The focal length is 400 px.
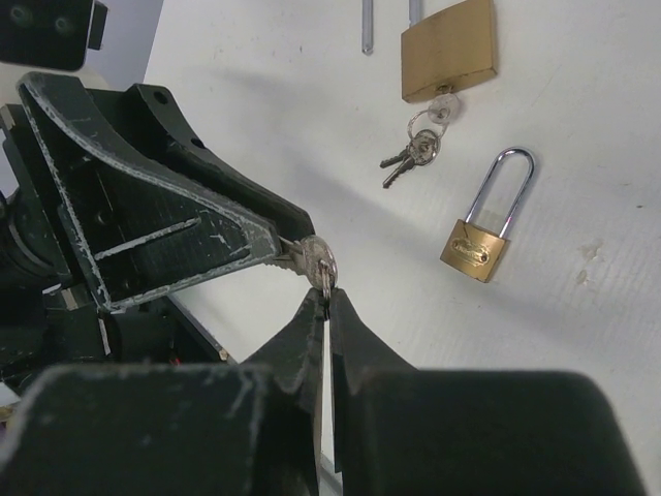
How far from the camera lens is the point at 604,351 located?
0.187 m

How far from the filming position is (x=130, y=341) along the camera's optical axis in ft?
1.246

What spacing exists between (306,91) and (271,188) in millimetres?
85

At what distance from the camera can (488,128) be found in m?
0.230

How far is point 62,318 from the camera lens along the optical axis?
33.1cm

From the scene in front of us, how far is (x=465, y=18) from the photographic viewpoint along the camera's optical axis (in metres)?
0.226

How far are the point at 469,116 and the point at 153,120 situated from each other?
17.4cm

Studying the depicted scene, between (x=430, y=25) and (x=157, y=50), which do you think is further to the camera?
(x=157, y=50)

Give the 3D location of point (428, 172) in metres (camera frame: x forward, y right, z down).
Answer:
(0.252, 0.060, -0.049)

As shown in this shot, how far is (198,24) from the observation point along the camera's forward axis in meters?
0.443

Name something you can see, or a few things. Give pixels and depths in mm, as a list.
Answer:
- larger brass padlock (447, 50): 231 mm
- small silver key (315, 256): 137 mm
- brass long-shackle padlock (478, 246): 217 mm

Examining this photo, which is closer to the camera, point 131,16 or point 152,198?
point 152,198

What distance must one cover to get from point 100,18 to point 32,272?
137 mm

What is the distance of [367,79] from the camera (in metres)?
0.287

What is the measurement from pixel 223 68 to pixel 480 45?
0.277m

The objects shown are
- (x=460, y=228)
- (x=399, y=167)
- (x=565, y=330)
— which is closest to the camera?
(x=565, y=330)

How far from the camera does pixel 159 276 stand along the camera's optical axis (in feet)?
0.566

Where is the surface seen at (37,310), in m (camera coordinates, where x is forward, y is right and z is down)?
(0.257, -0.191, 0.039)
